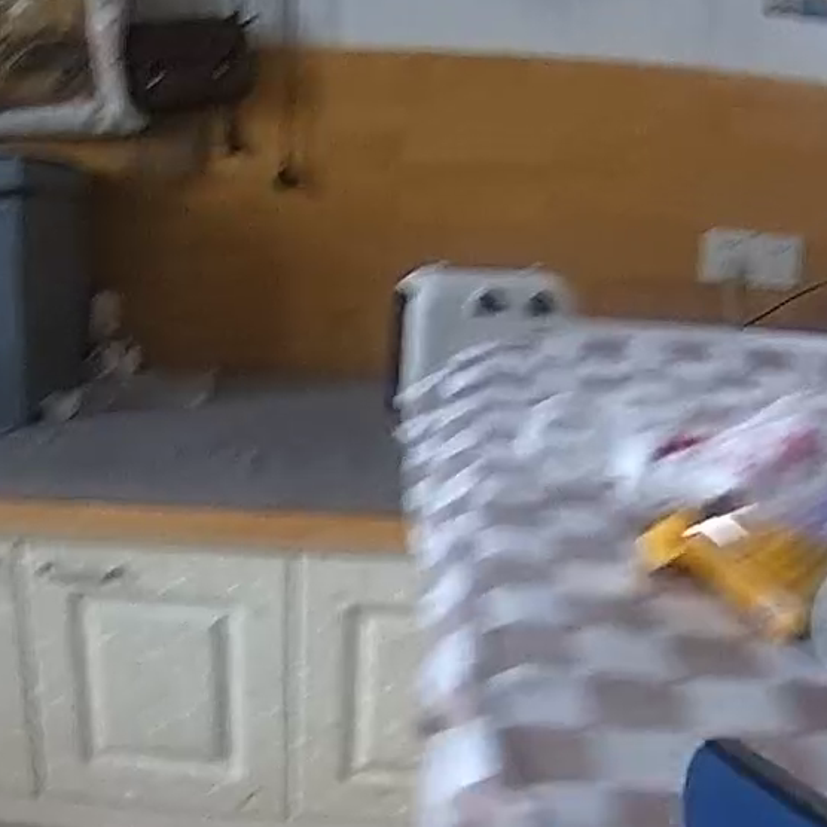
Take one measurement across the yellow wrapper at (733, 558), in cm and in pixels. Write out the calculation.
True size ≈ 4.0 cm
Edge pixels: (715, 598), (754, 516)
Size in pixels = √((754 − 715)² + (598 − 516)²) = 91 px
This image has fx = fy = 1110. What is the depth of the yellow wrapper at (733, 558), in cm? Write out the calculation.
Depth = focal length × true size / size in pixels = 1110 × 4.0 / 91 = 48.8 cm
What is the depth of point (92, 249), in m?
1.78
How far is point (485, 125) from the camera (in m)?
1.71
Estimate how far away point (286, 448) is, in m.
1.46
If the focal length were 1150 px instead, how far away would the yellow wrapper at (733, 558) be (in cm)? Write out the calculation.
Depth = focal length × true size / size in pixels = 1150 × 4.0 / 91 = 50.5 cm
